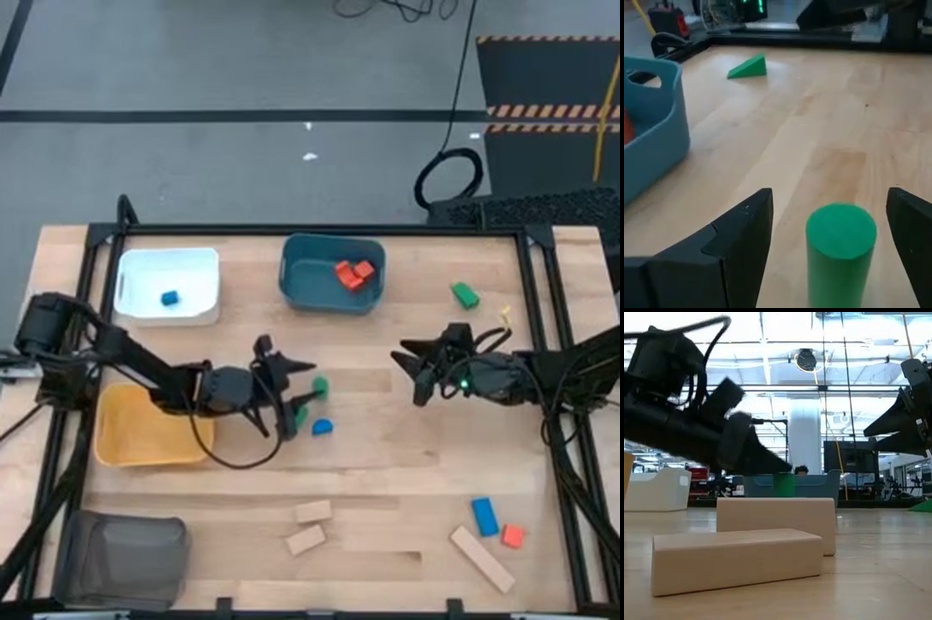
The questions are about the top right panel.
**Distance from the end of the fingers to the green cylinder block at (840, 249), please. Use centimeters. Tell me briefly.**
1.8 cm in a straight line.

